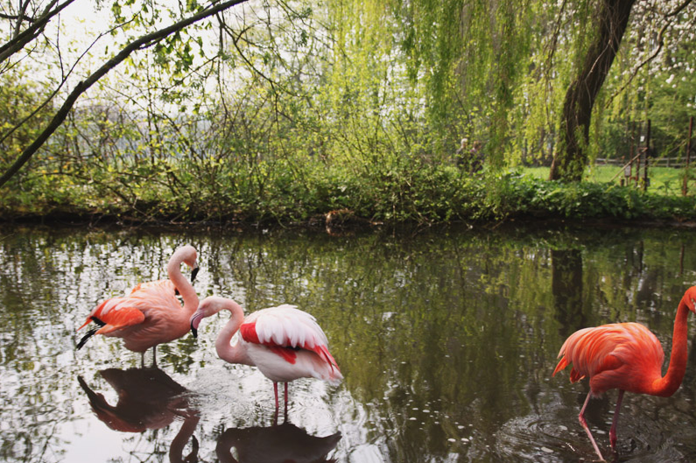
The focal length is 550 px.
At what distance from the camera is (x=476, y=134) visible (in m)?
8.93

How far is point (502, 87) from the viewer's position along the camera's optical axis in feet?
14.4

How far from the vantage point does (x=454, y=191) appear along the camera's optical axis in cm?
1139

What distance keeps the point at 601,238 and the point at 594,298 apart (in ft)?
15.0

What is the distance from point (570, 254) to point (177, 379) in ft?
20.4

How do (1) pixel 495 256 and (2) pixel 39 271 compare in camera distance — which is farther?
(1) pixel 495 256

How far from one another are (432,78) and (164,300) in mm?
2710

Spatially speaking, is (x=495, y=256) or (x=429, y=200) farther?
(x=429, y=200)

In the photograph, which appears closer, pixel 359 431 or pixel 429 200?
pixel 359 431

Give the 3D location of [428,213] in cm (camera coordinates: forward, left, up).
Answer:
(1166, -169, 37)

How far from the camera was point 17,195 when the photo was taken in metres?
10.2

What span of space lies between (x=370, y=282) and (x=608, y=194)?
7217mm

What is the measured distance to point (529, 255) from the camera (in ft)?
26.3

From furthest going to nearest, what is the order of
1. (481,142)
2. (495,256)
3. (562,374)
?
(481,142) > (495,256) > (562,374)

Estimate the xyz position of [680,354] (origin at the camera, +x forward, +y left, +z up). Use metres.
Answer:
(2.60, -1.56, -0.58)

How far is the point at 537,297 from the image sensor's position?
5.63 m

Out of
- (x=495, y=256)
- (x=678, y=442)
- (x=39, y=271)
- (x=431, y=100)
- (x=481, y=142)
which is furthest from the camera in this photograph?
(x=481, y=142)

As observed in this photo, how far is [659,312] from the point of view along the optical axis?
16.5ft

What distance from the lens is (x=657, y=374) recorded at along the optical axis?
109 inches

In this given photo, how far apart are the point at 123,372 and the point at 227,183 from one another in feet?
24.8

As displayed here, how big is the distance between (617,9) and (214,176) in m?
7.50

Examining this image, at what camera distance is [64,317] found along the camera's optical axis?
483cm

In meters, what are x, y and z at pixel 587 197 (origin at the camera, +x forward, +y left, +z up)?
(11.45, -4.94, 0.71)
